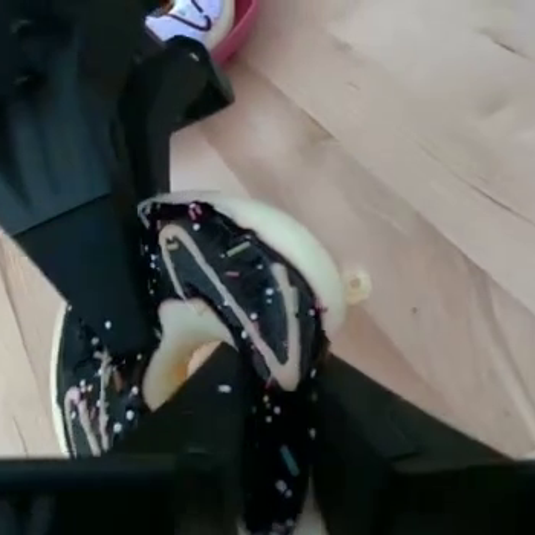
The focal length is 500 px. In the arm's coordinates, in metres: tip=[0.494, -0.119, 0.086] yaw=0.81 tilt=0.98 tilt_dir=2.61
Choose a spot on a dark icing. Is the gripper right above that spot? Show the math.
Dark icing: at (277, 457)
Going straight down, the gripper lands at: (273, 366)
Offset right in the picture ~ 0.003 m
Offset up in the picture ~ -0.022 m
Picture right, in the arm's axes = (cos(yaw), sin(yaw)) = (cos(0.81), sin(0.81)) = (0.689, 0.724)
Picture up, in the arm's axes = (-sin(yaw), cos(yaw)) = (-0.724, 0.689)
Move = offset right * picture right + offset up * picture up = 0.003 * (0.689, 0.724) + (-0.022) * (-0.724, 0.689) = (0.018, -0.013) m
Target = tip + move = (0.494, -0.119) + (0.018, -0.013) = (0.512, -0.132) m
Length of the move = sqrt(0.018**2 + (-0.013)**2) = 0.022 m
Lined up (within 0.02 m)? 0.022 >= 0.02, so no
